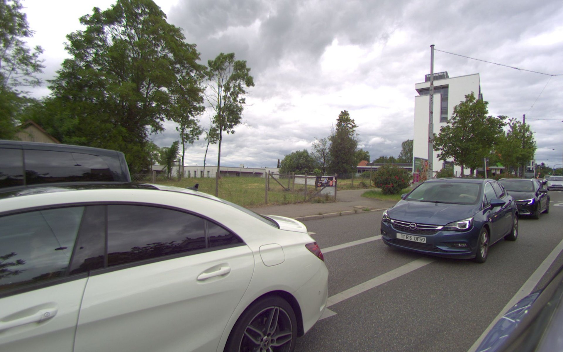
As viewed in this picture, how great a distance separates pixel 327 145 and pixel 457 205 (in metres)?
54.8

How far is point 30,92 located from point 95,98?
4.47 m

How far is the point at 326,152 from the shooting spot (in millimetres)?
60385

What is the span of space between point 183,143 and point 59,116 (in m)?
18.8

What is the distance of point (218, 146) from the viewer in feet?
109

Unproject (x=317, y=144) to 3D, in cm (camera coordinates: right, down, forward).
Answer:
(853, -586, 6201)

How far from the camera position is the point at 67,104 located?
20.4m

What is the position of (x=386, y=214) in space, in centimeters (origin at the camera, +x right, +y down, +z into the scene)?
(222, 81, 591)

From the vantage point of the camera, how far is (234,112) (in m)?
31.5

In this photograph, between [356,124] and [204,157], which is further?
[356,124]

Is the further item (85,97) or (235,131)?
(235,131)

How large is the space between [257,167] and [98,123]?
2318 inches

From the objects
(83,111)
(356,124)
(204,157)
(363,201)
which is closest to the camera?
(363,201)

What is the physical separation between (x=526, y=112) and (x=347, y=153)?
29009mm

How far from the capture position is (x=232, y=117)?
1243 inches

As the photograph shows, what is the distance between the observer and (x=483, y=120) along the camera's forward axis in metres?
25.7

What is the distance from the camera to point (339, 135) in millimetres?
59292

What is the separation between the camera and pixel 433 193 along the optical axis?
710cm

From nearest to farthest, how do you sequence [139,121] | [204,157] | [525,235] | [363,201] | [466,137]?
[525,235] < [363,201] < [139,121] < [466,137] < [204,157]

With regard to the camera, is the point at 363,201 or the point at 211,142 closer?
the point at 363,201

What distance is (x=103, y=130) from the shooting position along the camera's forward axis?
21515 mm

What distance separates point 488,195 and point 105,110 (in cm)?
2429

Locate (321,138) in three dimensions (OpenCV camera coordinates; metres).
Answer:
(9.29, -6.96, 61.68)
